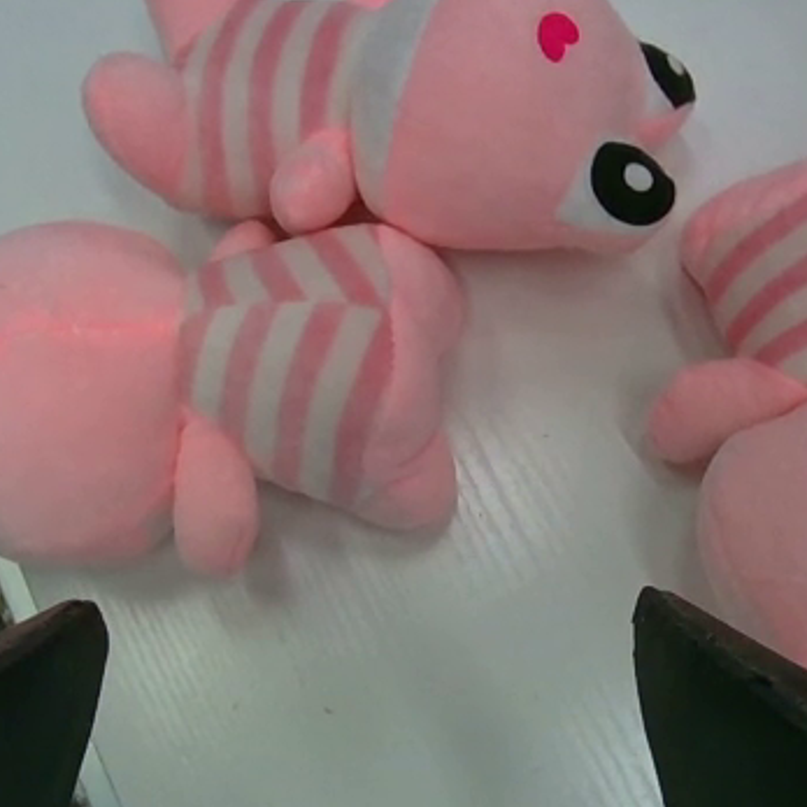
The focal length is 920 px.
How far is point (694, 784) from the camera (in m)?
0.118
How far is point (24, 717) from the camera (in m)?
0.118
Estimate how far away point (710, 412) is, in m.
0.286
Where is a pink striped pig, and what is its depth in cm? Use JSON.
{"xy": [473, 101], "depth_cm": 26.8}
